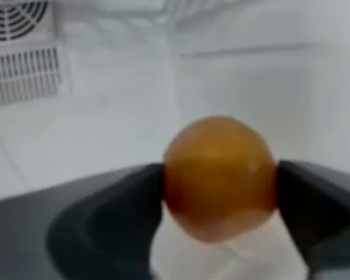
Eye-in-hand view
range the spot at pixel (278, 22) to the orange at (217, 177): 103 millimeters.
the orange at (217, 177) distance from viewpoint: 82 millimeters.
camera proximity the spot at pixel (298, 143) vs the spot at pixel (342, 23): The spot at pixel (342, 23).
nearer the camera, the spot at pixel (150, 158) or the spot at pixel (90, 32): The spot at pixel (90, 32).
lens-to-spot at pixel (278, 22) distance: 96 millimeters.
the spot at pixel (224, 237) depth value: 96 millimeters.
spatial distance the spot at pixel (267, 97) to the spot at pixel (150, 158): 171 millimeters.
